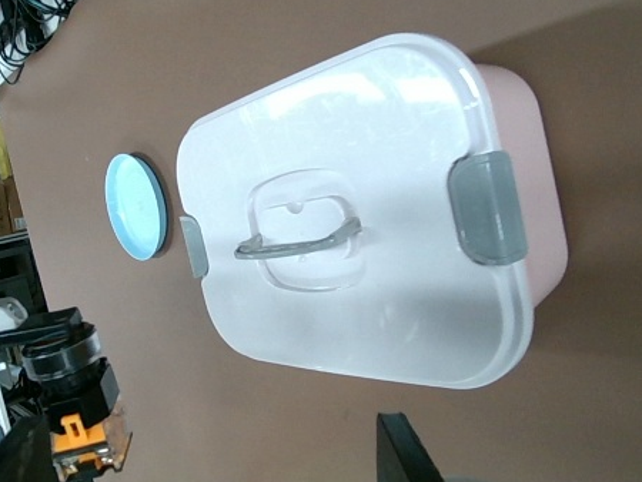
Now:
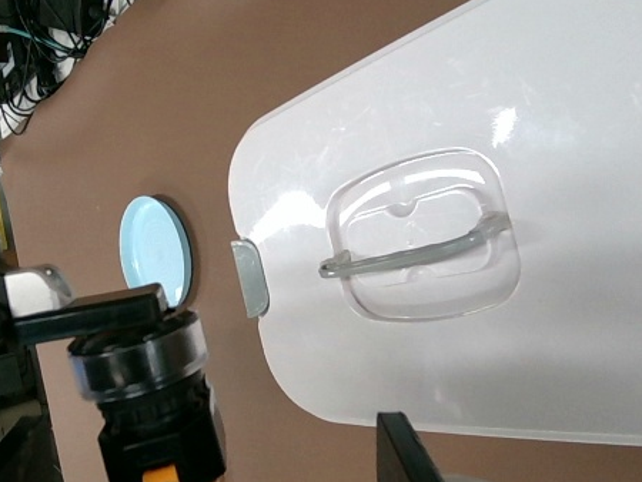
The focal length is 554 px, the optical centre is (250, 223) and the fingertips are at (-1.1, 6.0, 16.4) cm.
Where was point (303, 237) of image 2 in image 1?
[230, 220]
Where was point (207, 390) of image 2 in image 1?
[104, 368]
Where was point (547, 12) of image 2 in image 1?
[381, 78]
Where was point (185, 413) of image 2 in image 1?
[84, 386]
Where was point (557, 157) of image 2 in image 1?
[387, 185]
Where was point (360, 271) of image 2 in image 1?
[262, 256]
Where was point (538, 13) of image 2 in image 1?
[376, 78]
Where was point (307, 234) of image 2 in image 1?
[233, 218]
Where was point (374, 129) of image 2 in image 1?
[276, 144]
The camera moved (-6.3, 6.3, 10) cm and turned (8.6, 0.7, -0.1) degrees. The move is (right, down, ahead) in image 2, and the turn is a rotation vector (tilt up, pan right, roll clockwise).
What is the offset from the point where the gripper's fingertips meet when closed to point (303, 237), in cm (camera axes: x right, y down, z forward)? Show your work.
Same point in image 1: (230, 220)
Lens distortion: small
Corrected for the turn = (230, 220) rotated by (-8.6, -0.7, 0.1) degrees = (223, 304)
Shift in x = 223 − 303 = -80 px
Pixels from centre = 223 − 250 = -27 px
Depth = (focal length × move right − pixels from centre × move ahead) ÷ shift = (554 × (-6.3) − (-27) × 10) ÷ (-80) = (-3490.2 − (-270)) ÷ (-80) = -3220.2 ÷ (-80) = 40.3 cm
Right of the camera = (x − centre x) × depth ÷ focal length = (303 − 250) × 40.3 ÷ 554 = 3.9 cm
Down from the camera = (y − centre y) × depth ÷ focal length = (237 − 223) × 40.3 ÷ 554 = 1.0 cm
Offset = (right, down, depth) − fingertips = (3.9, 1.0, 40.3) − (-1.1, 6.0, 16.4) = (5.0, -5.0, 23.9) cm
Would the fingertips close on that exact spot? no
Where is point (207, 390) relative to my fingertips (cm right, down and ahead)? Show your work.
Same point in image 1: (104, 368)
Lens distortion: small
Corrected for the turn = (104, 368) rotated by (-8.6, -0.7, 0.1) degrees = (88, 462)
Shift in x = 88 − 207 = -119 px
Pixels from centre = 88 − 250 = -162 px
Depth = (focal length × move right − pixels from centre × move ahead) ÷ shift = (554 × (-6.3) − (-162) × 10) ÷ (-119) = (-3490.2 − (-1620)) ÷ (-119) = -1870.2 ÷ (-119) = 15.7 cm
Right of the camera = (x − centre x) × depth ÷ focal length = (207 − 250) × 15.7 ÷ 554 = -1.2 cm
Down from the camera = (y − centre y) × depth ÷ focal length = (390 − 223) × 15.7 ÷ 554 = 4.7 cm
Offset = (right, down, depth) − fingertips = (-1.2, 4.7, 15.7) − (-1.1, 6.0, 16.4) = (-0.1, -1.3, -0.7) cm
Would the fingertips close on that exact spot? maybe
